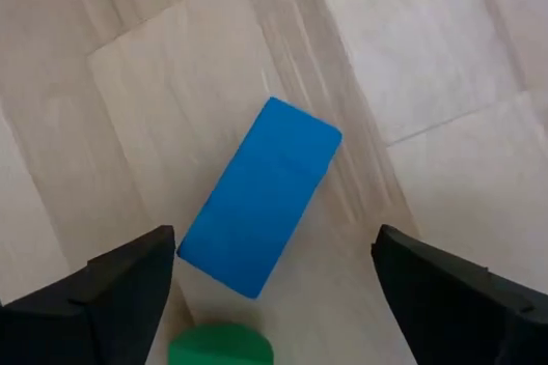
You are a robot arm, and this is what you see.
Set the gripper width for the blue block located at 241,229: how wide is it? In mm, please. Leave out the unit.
29

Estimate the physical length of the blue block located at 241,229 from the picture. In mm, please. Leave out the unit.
61

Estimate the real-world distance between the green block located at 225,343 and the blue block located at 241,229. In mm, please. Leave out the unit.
44

